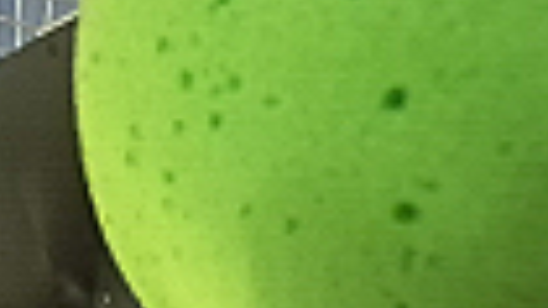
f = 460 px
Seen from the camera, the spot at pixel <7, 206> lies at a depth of 400 mm.
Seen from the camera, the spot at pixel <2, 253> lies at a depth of 413 mm.
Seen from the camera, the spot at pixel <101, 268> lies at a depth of 339 mm.
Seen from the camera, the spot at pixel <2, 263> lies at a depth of 416 mm.
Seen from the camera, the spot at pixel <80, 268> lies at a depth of 346 mm.
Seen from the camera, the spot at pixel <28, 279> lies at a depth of 408 mm.
